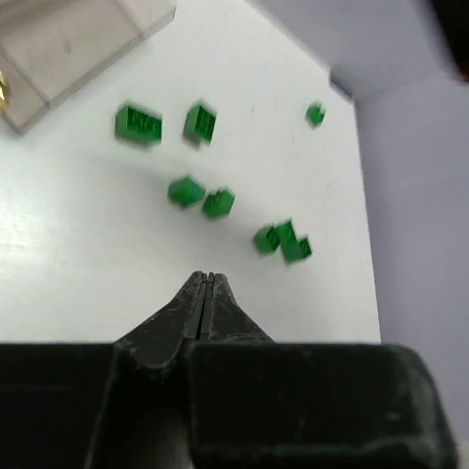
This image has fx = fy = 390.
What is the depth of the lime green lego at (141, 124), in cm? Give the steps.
Actual size ≈ 5.3 cm
Opposite edges: (116, 119), (161, 129)
Size in the image = sqrt((161 - 116)^2 + (129 - 119)^2) = 46 px
Depth = focal length * actual size / size in the image = 390 * 5.3 / 46 = 44.9 cm
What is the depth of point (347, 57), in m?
0.822
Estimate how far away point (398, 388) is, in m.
0.031
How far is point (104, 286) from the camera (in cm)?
38.3
